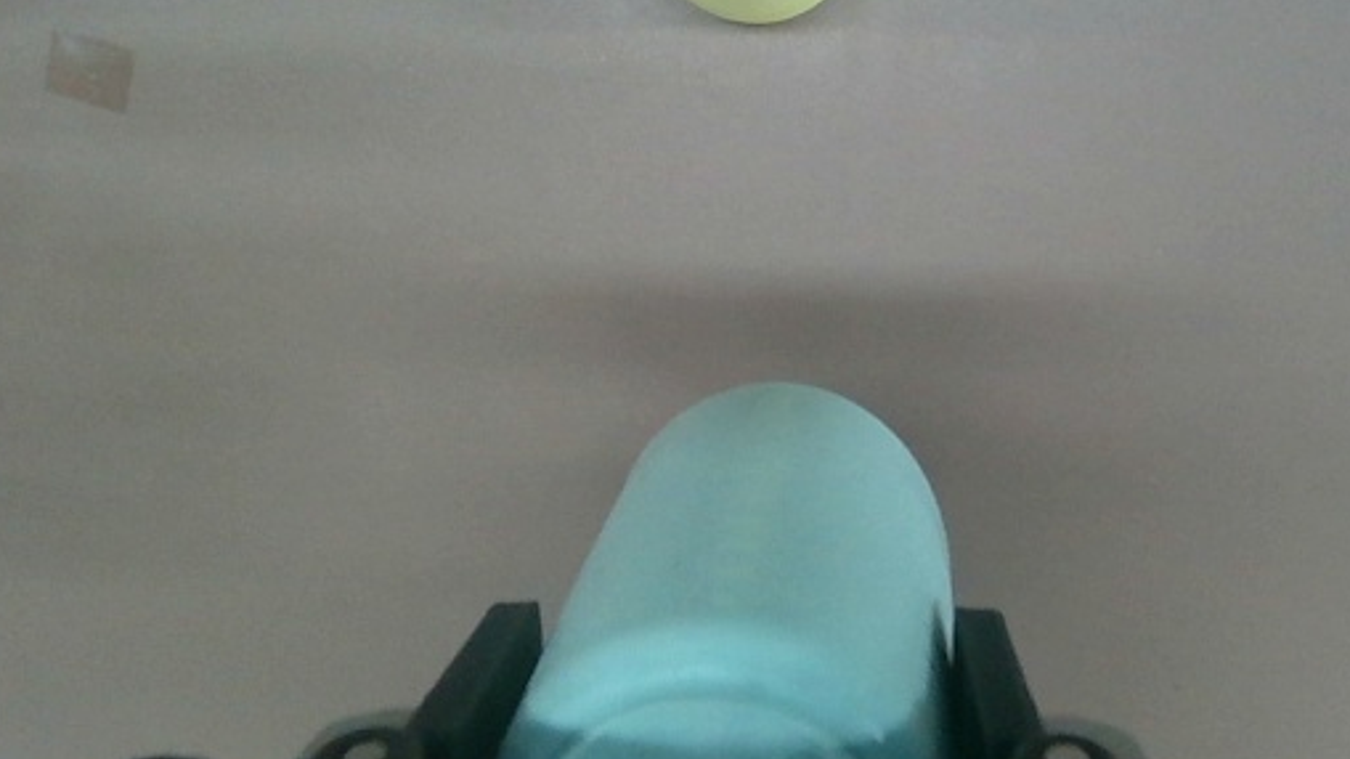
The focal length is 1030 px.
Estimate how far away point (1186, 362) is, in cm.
37.9
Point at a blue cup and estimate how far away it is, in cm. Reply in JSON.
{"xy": [728, 744], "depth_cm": 11.2}
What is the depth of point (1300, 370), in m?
0.379
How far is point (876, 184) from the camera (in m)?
0.369
